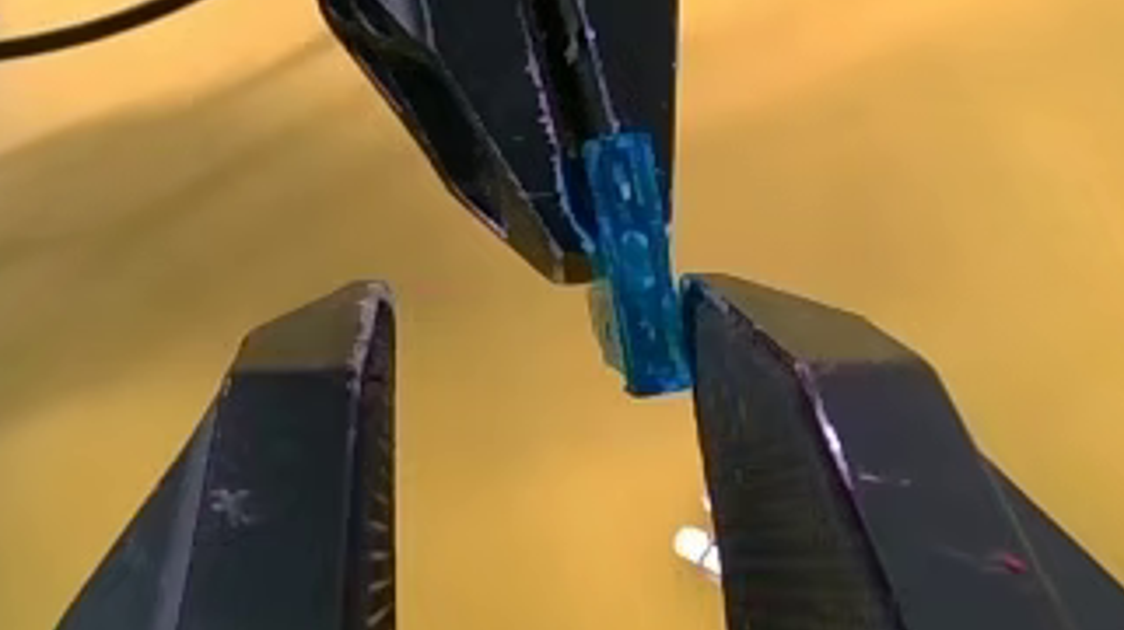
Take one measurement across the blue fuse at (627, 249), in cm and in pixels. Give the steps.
True size: about 1.9 cm
Endpoints: (609, 134), (650, 394)
Apparent size = sqrt((650 - 609)^2 + (394 - 134)^2) = 263 px
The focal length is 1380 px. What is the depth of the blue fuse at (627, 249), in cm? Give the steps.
Distance from the camera = focal length * true size / apparent size = 1380 * 1.9 / 263 = 10.0 cm
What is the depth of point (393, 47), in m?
0.12
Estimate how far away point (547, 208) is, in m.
0.10
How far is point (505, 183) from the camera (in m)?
0.11
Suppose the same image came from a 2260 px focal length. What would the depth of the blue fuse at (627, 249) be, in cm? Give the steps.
Distance from the camera = focal length * true size / apparent size = 2260 * 1.9 / 263 = 16.3 cm
